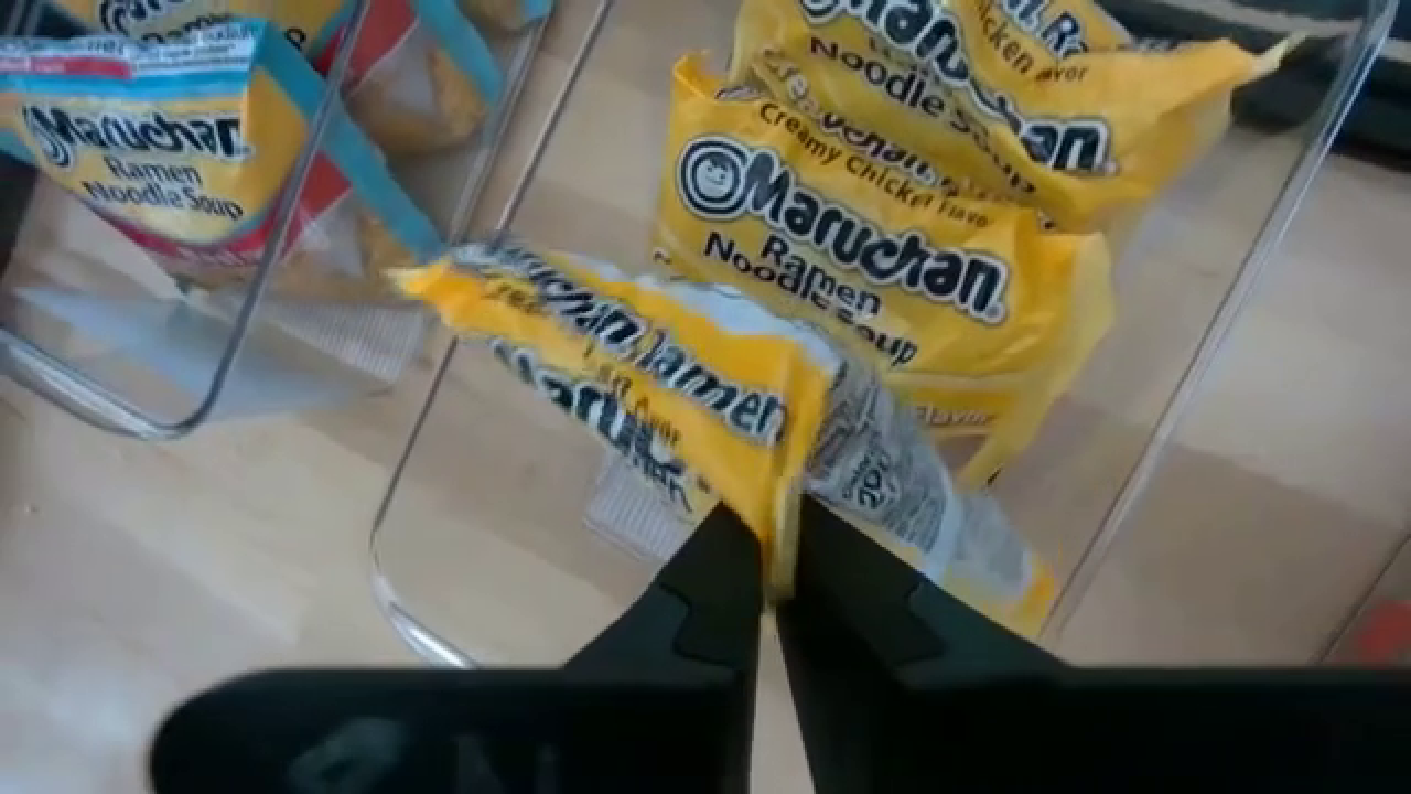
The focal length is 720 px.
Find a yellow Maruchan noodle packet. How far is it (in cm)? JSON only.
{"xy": [1065, 111], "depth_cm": 15.7}
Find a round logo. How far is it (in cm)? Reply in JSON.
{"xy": [713, 162], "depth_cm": 18.4}
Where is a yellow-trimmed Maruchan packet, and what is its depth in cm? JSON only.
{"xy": [159, 124], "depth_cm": 22.7}
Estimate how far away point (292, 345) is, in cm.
31.7
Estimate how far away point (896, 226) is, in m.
0.17
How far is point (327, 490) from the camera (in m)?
0.32
